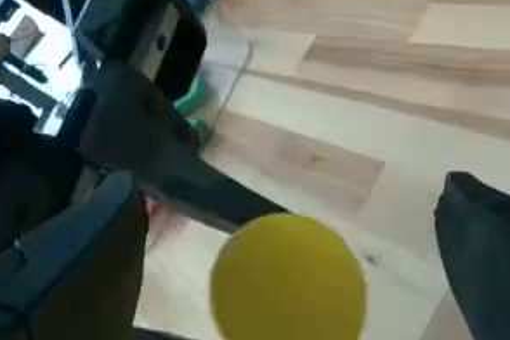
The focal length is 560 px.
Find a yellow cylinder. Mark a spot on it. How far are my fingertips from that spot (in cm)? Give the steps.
Where the fingertips would meet: at (290, 202), depth ~ 11.0 cm
Yellow cylinder: at (288, 288), depth ~ 10.2 cm
Ahead = object depth - fingertip depth = 10.2 - 11.0 = -0.8 cm
Right of the fingertips ~ -0.1 cm
Down from the fingertips ~ 1.4 cm
Straight-line distance = sqrt(ahead**2 + right**2 + down**2) = sqrt((-0.8)**2 + (-0.1)**2 + 1.4**2) = 1.6 cm
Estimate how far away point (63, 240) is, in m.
0.076
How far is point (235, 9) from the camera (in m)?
0.605
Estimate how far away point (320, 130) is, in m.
0.399
